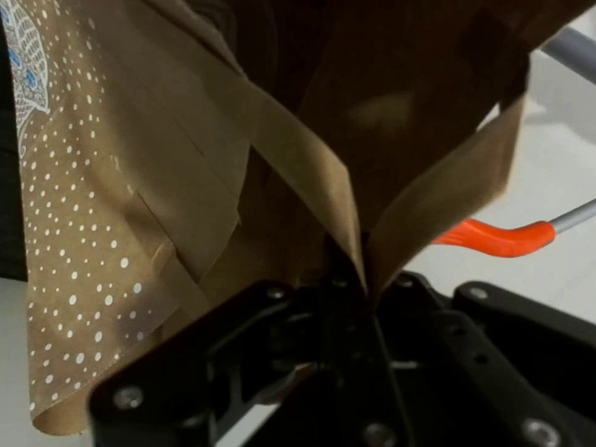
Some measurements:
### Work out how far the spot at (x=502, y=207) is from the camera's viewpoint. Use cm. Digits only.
57.7

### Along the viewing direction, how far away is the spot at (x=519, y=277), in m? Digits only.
0.553

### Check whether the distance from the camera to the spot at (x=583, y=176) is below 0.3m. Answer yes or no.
No

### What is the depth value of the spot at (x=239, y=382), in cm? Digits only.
11.2

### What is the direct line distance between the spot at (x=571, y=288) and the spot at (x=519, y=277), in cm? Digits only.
5.2

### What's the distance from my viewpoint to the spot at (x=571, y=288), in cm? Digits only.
52.0

